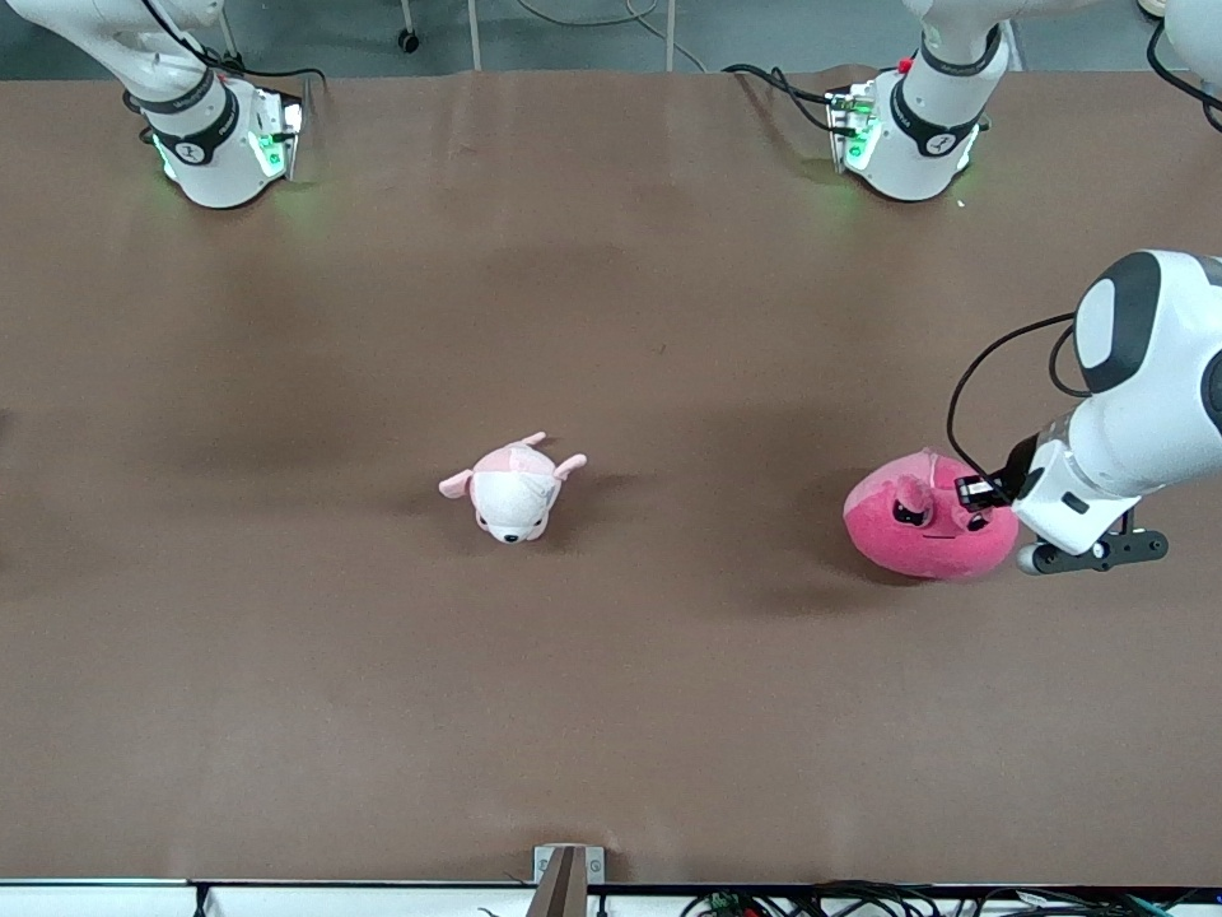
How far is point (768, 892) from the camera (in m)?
0.956
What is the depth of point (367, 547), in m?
1.103
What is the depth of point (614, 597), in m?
1.070
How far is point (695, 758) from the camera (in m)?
0.999
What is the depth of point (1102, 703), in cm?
101.6
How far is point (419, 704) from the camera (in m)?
1.029
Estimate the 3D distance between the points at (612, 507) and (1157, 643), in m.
0.694
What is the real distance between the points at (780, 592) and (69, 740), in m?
0.897
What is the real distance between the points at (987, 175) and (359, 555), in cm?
108.8
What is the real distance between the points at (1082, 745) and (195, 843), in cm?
105.3
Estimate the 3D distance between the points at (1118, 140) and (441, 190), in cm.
105.9
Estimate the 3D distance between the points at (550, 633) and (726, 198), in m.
0.714
